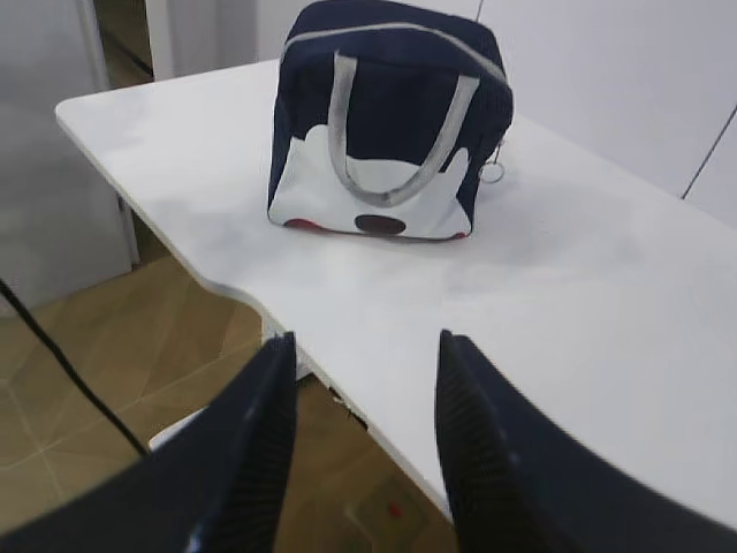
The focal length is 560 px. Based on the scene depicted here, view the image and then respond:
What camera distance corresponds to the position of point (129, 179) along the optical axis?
65.3 cm

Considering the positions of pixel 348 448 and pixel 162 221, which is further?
pixel 348 448

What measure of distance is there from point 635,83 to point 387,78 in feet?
1.513

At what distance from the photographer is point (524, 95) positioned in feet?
3.048

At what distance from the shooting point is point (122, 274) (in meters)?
1.616

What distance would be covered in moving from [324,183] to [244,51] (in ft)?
3.782

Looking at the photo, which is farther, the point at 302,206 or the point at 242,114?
the point at 242,114

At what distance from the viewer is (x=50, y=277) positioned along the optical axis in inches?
57.80

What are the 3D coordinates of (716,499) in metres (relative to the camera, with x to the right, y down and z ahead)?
(0.259, 0.183, 0.426)

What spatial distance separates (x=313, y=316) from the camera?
523 mm

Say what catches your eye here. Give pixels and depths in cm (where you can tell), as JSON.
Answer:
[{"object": "black cable", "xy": [61, 360]}, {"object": "lunch bag", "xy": [386, 115], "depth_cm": 51.5}]

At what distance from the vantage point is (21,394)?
1.303m

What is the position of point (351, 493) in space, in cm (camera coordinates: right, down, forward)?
(-4.0, 50.1, 119.0)

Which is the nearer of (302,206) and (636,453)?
(636,453)

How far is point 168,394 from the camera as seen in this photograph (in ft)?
4.398

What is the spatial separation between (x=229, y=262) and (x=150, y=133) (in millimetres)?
273

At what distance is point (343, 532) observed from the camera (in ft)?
3.703

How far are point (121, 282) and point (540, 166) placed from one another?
4.096ft
